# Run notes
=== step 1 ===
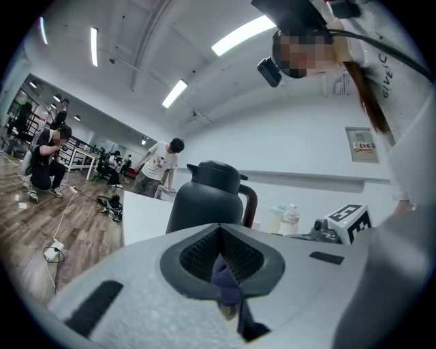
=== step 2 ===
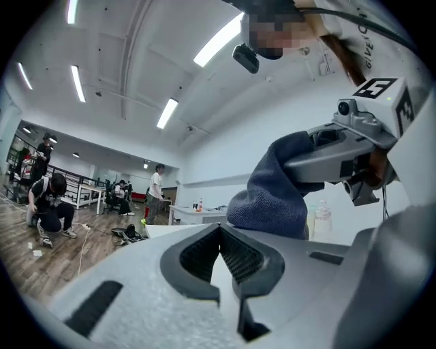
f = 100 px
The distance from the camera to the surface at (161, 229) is 0.5m.
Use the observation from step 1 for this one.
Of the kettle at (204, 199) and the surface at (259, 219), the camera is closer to the kettle at (204, 199).
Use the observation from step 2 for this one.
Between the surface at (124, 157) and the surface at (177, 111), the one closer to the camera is the surface at (177, 111).
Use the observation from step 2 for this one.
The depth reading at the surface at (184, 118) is 3.0m.
